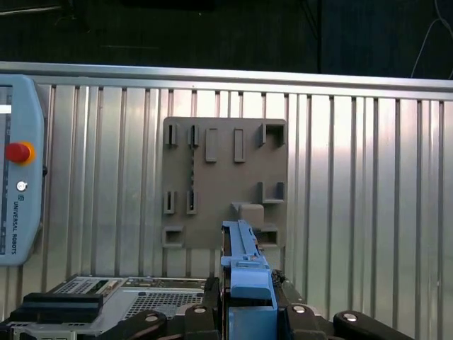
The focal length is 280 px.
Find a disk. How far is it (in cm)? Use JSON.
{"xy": [244, 273], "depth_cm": 13.1}
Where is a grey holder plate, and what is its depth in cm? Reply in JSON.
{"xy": [224, 180], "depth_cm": 46.4}
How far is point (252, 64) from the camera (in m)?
1.288
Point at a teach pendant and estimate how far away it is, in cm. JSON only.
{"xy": [18, 171], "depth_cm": 41.9}
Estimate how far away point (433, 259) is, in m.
0.485
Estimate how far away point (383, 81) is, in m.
0.488
